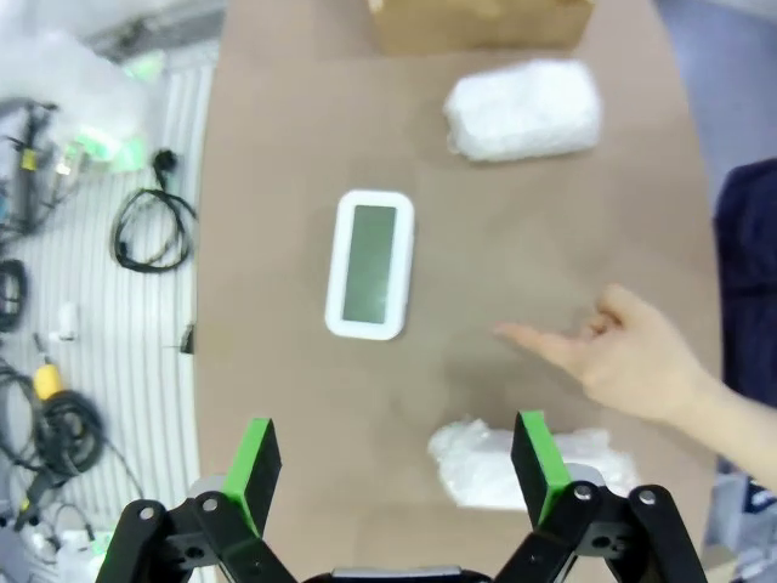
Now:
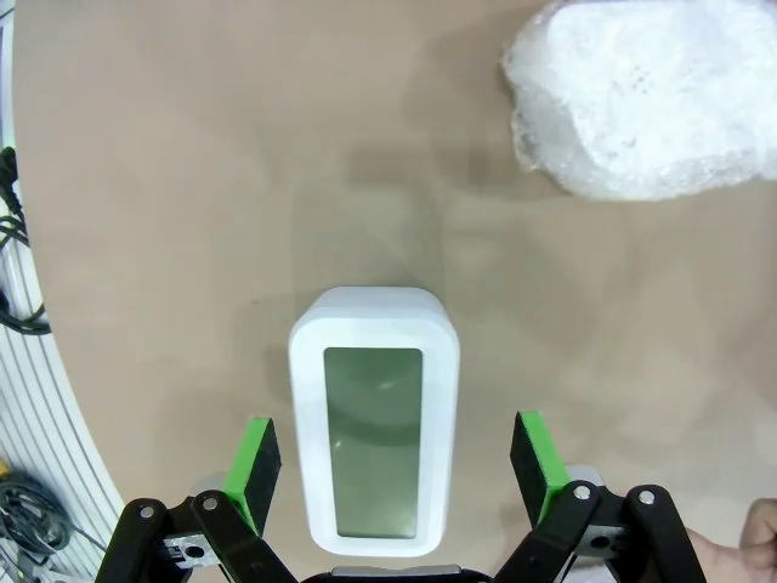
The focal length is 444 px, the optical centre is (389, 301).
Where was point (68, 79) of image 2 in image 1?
[247, 98]
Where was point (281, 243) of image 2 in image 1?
[344, 182]
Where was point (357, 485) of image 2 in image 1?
[362, 282]
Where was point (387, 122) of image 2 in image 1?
[400, 135]
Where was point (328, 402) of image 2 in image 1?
[356, 230]
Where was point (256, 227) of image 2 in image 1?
[334, 175]
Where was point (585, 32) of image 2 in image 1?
[476, 86]
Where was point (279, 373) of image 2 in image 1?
[330, 248]
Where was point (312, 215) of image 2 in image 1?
[361, 171]
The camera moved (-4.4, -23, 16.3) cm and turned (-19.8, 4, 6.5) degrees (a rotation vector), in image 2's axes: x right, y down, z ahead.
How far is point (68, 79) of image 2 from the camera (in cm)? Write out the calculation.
Same point in image 1: (247, 98)
Lens distortion: too large to triangulate
Estimated depth ≈ 18.5 cm
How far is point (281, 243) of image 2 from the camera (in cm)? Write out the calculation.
Same point in image 1: (344, 182)
Lens distortion: small
Without the rotation = (344, 182) rotated by (19.8, -4, -6.5) degrees = (276, -1)
Parallax in y = -1 - 243 = -244 px
Pixels from centre = -1 - 301 = -302 px
Depth = (focal length · move down - pixels from centre · move ahead) / parallax = (444 · (-23) - (-302) · 16.3) / (-244) = (-10212 - (-4922.6)) / (-244) = -5289.4 / (-244) = 21.7 cm
